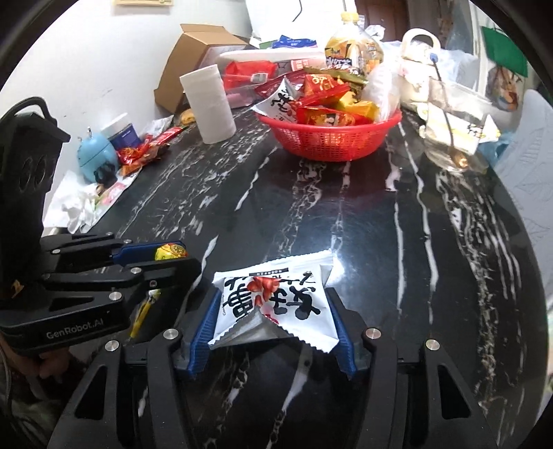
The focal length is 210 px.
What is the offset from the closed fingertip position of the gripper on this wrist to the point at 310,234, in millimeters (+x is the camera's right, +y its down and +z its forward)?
(29, -38, 40)

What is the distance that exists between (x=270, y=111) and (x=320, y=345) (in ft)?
0.728

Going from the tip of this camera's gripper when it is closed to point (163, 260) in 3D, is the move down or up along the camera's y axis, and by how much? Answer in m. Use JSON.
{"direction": "up", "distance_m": 0.021}

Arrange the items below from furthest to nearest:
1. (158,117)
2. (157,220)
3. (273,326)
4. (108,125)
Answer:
1. (158,117)
2. (108,125)
3. (157,220)
4. (273,326)

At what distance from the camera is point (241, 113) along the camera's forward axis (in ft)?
1.314

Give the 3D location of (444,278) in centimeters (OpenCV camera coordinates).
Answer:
(13.1, 3.2, 12.0)

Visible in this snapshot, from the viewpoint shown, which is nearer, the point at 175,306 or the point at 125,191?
the point at 175,306

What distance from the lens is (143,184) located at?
0.283m

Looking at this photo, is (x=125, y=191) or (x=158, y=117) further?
(x=158, y=117)

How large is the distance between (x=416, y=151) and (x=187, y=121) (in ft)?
1.551

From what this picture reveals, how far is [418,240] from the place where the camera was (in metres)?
0.145

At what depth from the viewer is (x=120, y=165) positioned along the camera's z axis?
1.089 feet

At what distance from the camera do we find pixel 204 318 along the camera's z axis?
8.6cm

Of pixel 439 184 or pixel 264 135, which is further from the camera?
pixel 264 135

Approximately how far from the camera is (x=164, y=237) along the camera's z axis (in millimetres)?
198

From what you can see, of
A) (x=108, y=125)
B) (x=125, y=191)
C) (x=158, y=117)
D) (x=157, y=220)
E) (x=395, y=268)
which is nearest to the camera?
(x=395, y=268)

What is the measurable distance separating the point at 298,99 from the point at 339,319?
8.16 inches

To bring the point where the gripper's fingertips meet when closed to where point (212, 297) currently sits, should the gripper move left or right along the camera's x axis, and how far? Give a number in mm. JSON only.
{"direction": "left", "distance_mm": 31}

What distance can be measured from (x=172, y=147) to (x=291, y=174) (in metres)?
0.272

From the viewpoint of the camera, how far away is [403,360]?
0.058 m

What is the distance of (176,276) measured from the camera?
12.6 cm

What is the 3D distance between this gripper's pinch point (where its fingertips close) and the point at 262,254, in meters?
0.043

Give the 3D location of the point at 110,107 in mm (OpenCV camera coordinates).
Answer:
(-392, -311, 330)

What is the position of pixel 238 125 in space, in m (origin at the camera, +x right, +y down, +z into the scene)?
(-0.063, -0.206, 0.354)

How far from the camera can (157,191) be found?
0.260 metres

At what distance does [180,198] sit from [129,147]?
11.21 inches

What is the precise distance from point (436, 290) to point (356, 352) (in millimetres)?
102
